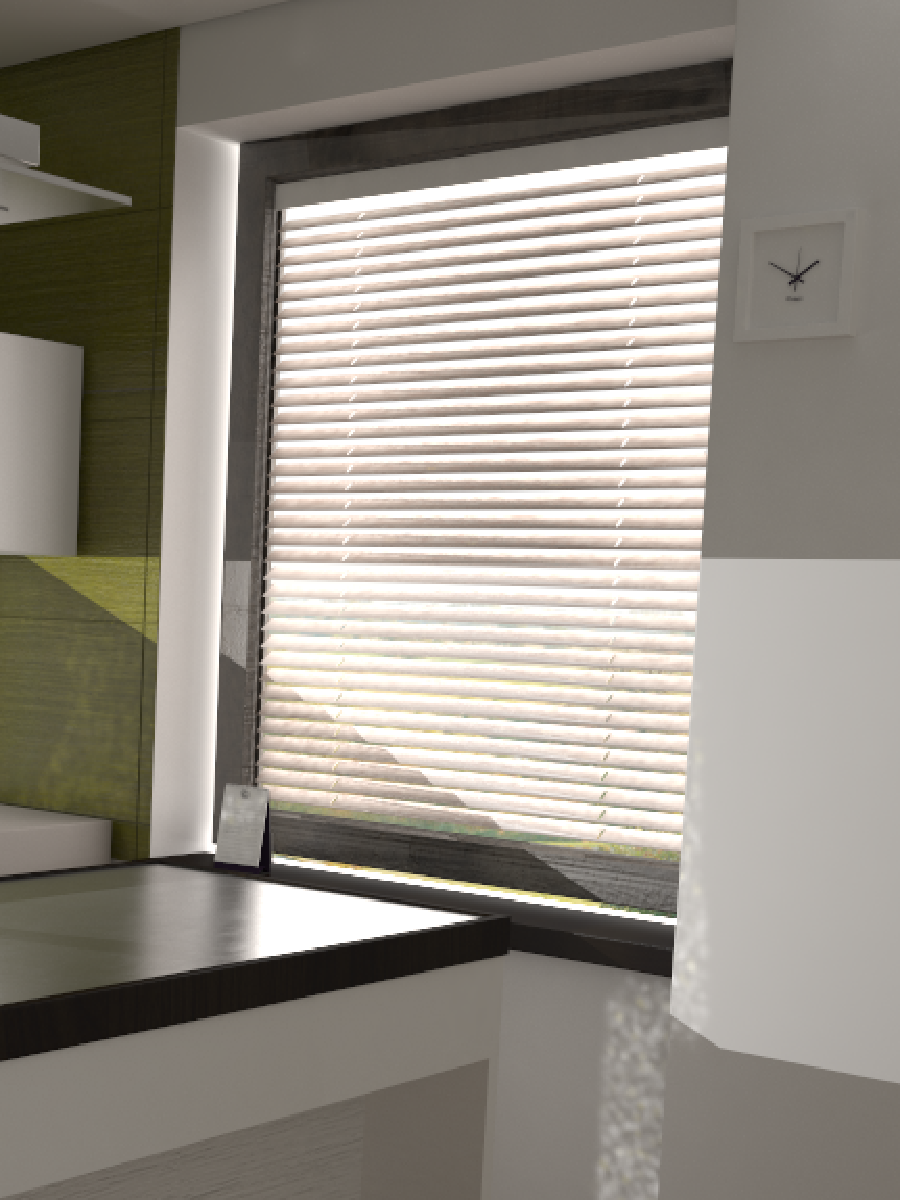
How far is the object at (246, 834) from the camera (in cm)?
367.5
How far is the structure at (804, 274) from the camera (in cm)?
273.3
